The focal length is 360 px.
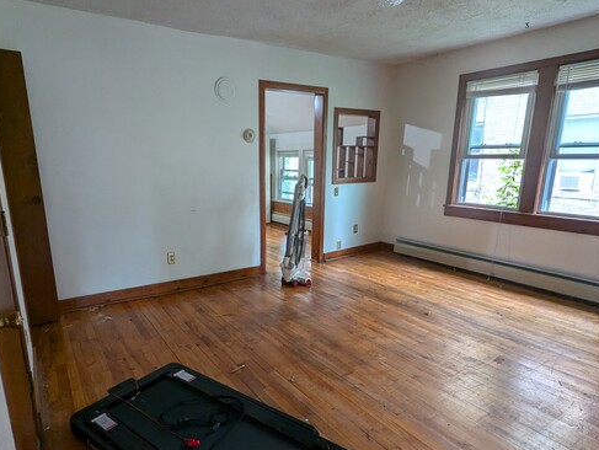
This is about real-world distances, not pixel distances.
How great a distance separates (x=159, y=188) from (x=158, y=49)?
1236 millimetres

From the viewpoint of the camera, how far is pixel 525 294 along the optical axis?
3.86 metres

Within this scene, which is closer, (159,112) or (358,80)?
(159,112)

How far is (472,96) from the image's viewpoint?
4.42 m

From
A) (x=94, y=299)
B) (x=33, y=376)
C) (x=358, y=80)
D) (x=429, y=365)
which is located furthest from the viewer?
(x=358, y=80)

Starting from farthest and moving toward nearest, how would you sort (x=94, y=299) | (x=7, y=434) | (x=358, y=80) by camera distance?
(x=358, y=80) → (x=94, y=299) → (x=7, y=434)

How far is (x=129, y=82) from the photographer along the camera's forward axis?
315cm

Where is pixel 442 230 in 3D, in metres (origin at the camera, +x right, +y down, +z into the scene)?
(1.81, 0.09, 4.77)

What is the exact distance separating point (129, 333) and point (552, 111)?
174 inches

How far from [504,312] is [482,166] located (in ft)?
6.02

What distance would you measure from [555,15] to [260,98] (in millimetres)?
2737

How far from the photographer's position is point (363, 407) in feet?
6.47

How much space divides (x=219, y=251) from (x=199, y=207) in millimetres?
538

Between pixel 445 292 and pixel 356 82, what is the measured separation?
283 centimetres

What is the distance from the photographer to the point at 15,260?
7.07 ft

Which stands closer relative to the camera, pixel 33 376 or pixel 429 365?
pixel 33 376

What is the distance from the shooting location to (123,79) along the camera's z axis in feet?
10.2

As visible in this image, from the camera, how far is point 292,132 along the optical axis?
280 inches

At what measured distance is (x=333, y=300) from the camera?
3531 mm

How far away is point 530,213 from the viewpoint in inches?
157

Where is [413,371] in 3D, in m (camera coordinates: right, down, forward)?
(0.74, 0.97, 2.35)

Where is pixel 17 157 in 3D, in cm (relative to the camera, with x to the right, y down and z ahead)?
(-210, -49, 257)

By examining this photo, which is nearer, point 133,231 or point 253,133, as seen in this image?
point 133,231
